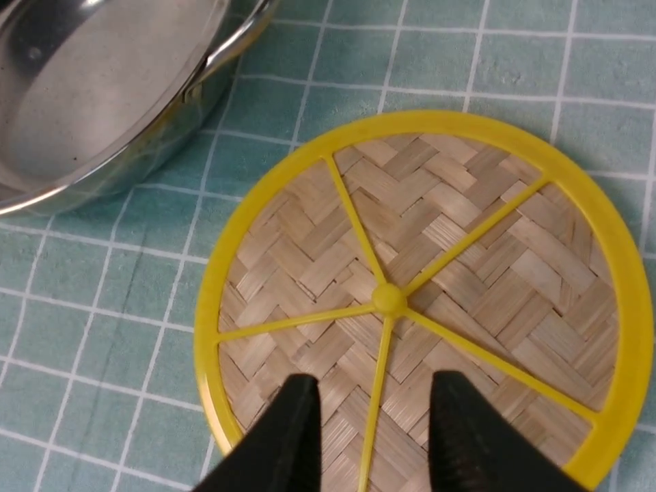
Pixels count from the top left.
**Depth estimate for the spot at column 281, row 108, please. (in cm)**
34.7 cm from the camera.

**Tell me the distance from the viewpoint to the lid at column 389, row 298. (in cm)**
It's 26.8 cm away.

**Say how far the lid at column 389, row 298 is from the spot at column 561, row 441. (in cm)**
Roughly 8.9 cm.

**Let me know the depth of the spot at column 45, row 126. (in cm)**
Its depth is about 38.2 cm.

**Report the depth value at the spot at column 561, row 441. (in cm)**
Looks like 24.7 cm.

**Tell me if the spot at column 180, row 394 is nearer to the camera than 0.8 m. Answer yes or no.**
yes

